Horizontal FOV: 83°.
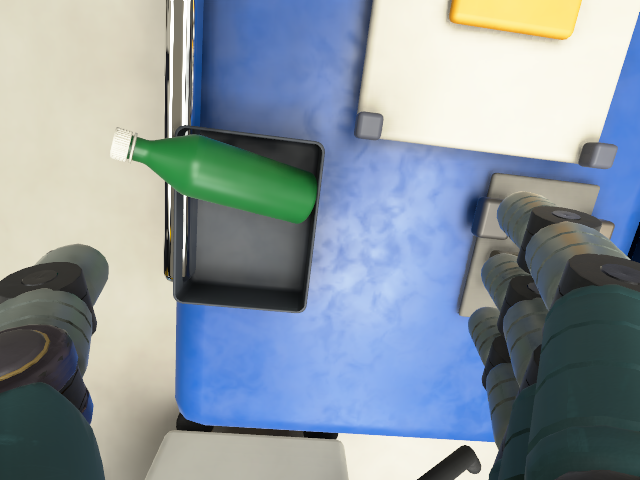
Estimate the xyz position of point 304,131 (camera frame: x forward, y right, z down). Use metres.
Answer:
(0.393, -0.017, -0.119)

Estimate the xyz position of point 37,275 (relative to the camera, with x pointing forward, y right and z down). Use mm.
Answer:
(157, -124, 16)

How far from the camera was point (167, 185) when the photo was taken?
0.364 meters

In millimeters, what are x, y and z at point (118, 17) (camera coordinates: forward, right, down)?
(995, -558, -616)

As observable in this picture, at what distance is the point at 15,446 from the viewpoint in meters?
0.085

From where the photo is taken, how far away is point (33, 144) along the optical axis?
1.073 metres

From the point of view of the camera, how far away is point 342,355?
18.56 inches

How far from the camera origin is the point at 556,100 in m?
0.363

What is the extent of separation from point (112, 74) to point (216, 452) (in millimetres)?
1150

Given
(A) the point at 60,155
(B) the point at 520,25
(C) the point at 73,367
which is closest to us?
(C) the point at 73,367

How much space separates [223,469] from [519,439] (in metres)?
1.149

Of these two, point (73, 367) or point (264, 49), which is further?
point (264, 49)

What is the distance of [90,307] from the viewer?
169mm

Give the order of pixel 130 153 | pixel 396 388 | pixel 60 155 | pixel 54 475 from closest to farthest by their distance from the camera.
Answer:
pixel 54 475, pixel 130 153, pixel 396 388, pixel 60 155

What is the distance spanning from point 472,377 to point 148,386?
122.7 cm

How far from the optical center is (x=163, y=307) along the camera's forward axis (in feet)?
4.053

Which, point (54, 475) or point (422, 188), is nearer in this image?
point (54, 475)

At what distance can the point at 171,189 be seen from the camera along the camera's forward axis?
14.32 inches

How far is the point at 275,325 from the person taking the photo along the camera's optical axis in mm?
455

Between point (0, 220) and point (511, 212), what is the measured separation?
1.454 metres

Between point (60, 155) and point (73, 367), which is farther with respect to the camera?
point (60, 155)

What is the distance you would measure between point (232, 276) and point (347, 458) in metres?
1.344

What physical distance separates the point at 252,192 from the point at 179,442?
1078 millimetres
